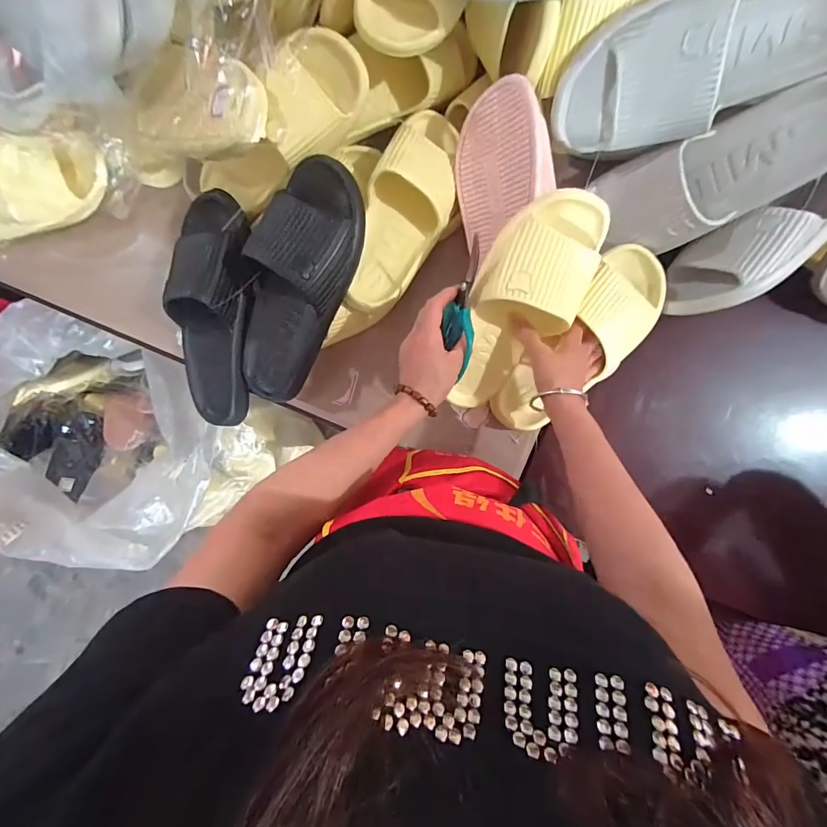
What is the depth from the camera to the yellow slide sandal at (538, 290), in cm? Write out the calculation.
Opposite edges: (574, 188), (475, 407)
Physical size parallel to the image plane: about 26.0 cm
Apparent size = sqrt((574 - 475)^2 + (407 - 188)^2) = 240 px
Focal length: about 400 px
Depth = focal length * physical size / apparent size = 400 * 26.0 / 240 = 43.3 cm
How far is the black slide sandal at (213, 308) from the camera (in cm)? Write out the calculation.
Opposite edges: (215, 189), (206, 422)
Physical size parallel to the image plane: about 29.2 cm
Apparent size = sqrt((215 - 206)^2 + (422 - 189)^2) = 233 px
Depth = focal length * physical size / apparent size = 400 * 29.2 / 233 = 50.1 cm
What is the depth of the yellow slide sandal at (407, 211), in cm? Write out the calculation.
Opposite edges: (427, 110), (391, 301)
Physical size parallel to the image plane: about 23.1 cm
Apparent size = sqrt((427 - 391)^2 + (301 - 110)^2) = 194 px
Depth = focal length * physical size / apparent size = 400 * 23.1 / 194 = 47.6 cm
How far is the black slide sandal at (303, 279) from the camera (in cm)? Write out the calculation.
Opposite edges: (347, 168), (249, 390)
Physical size parallel to the image plane: about 28.4 cm
Apparent size = sqrt((347 - 249)^2 + (390 - 168)^2) = 243 px
Depth = focal length * physical size / apparent size = 400 * 28.4 / 243 = 46.7 cm
